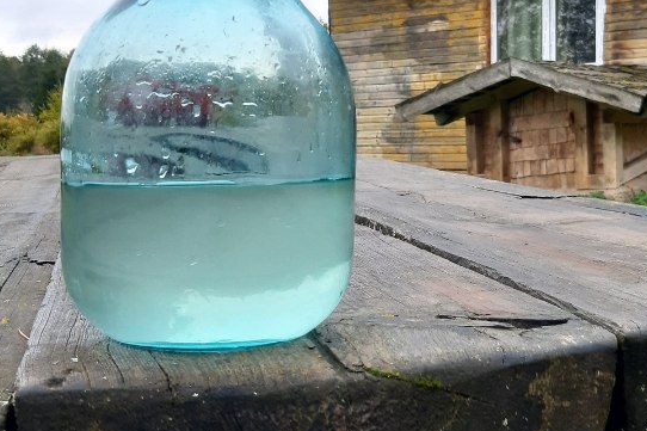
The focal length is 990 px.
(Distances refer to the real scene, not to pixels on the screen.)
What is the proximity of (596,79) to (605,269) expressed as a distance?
23.9ft

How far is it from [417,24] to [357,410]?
10970 millimetres

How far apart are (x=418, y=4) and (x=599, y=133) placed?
11.4 ft

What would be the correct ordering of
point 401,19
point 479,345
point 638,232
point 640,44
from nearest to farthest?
1. point 479,345
2. point 638,232
3. point 640,44
4. point 401,19

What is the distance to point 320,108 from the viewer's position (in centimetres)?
85

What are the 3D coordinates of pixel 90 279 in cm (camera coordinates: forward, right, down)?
(83, -19, 5)

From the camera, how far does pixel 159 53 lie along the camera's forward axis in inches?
32.2

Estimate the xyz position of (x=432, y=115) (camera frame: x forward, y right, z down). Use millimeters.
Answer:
(10156, 1132, -1038)

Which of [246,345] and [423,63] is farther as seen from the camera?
[423,63]

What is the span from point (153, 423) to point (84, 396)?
5cm

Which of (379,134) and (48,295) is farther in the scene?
(379,134)

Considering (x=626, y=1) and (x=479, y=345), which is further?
(x=626, y=1)

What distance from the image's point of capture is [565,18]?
10.4m

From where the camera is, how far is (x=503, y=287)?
1045 millimetres

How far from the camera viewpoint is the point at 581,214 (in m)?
2.04

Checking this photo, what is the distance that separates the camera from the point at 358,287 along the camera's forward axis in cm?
109

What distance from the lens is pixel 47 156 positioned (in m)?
5.31

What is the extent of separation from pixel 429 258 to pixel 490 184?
5.72 ft

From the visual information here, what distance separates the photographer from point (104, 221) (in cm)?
81

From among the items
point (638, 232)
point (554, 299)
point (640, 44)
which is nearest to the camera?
point (554, 299)

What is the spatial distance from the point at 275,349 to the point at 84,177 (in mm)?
231

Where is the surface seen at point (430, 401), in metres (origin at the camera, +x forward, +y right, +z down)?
(0.67, 0.07, 0.13)

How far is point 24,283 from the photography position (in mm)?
1268
